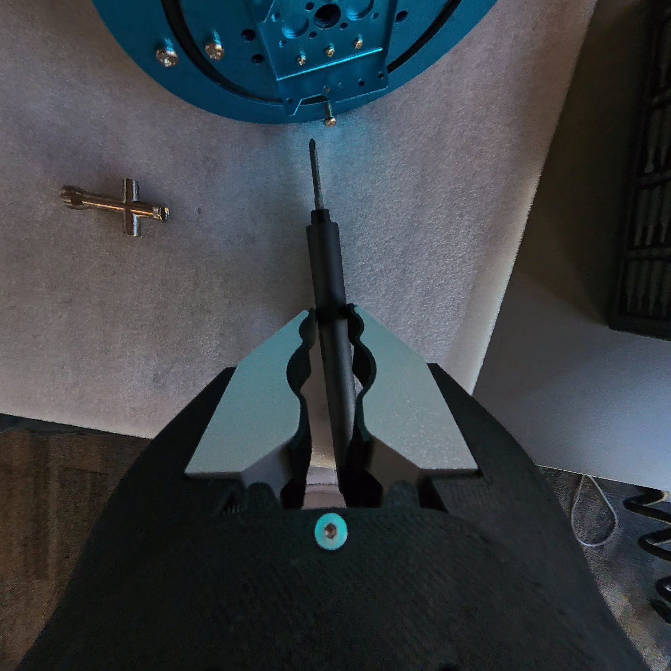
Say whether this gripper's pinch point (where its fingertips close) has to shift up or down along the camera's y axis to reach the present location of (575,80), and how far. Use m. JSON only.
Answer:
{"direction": "up", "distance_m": 0.117}

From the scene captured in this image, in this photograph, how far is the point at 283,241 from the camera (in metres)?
0.151

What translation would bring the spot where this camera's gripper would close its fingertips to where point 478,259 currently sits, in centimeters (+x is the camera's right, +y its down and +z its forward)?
(8.2, -3.0, 0.5)

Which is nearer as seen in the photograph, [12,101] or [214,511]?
[214,511]

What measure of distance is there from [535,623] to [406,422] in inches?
1.60

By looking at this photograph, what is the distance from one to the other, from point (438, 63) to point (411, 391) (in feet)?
0.529

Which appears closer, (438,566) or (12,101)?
(438,566)

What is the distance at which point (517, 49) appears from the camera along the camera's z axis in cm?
13.8

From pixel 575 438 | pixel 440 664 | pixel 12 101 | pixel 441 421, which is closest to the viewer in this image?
pixel 440 664

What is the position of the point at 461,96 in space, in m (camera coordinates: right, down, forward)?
(0.063, -0.119, 0.141)

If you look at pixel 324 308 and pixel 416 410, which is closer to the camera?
pixel 416 410

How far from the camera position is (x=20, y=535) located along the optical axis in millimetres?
994

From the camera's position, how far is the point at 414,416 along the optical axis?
7.7 cm

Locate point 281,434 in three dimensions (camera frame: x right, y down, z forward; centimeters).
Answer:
(-1.4, 2.5, 7.2)

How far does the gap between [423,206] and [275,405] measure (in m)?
0.130

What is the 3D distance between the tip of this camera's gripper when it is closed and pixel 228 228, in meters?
0.070

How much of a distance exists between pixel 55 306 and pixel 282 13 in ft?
0.571

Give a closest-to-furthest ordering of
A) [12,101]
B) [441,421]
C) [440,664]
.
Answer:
1. [440,664]
2. [441,421]
3. [12,101]

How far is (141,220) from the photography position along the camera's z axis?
0.147 m

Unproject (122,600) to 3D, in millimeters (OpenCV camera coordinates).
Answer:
(-32, 40, 43)

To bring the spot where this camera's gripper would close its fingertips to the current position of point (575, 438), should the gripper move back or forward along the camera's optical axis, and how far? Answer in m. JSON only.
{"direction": "forward", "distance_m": 0.032}

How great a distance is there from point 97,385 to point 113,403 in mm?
14

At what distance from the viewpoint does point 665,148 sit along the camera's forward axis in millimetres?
135

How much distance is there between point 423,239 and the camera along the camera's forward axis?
15.4 centimetres

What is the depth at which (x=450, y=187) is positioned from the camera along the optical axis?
0.149 m

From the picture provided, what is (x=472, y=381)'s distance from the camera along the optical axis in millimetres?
172

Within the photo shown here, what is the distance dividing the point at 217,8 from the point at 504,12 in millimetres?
145
